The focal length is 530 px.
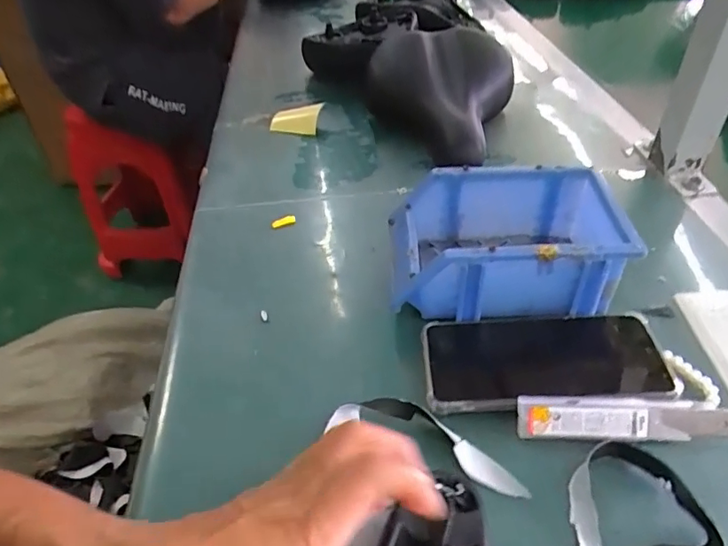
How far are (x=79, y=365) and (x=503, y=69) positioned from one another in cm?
81.5

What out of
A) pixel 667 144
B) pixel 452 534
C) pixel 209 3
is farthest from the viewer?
pixel 209 3

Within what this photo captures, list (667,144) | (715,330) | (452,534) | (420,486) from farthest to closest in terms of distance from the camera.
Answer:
(667,144) → (715,330) → (452,534) → (420,486)

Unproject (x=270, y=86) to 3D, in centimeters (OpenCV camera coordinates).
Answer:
(-14.4, -28.6, 81.7)

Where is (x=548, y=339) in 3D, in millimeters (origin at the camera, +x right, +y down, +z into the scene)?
(151, 55, 437)

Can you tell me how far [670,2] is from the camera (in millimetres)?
1275

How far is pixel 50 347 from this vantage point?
906mm

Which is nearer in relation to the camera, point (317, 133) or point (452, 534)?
point (452, 534)

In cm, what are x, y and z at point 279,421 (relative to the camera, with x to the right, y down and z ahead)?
(-6.3, 11.1, 39.7)

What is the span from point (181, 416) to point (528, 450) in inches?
9.70

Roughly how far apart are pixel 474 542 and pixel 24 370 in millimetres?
868

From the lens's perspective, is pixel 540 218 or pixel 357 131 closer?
pixel 540 218

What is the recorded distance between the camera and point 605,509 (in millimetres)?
318

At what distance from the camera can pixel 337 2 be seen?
1.275m

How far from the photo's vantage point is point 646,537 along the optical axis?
306 mm

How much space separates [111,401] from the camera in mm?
894

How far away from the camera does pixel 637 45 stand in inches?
53.60

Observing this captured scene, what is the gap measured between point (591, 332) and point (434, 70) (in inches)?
20.97

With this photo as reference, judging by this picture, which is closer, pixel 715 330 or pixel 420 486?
pixel 420 486

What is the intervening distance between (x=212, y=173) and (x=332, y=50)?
1.259ft

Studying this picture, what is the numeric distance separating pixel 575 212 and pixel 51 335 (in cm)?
87.3

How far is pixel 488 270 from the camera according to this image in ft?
1.287

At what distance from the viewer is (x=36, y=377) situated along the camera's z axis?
87.5 centimetres
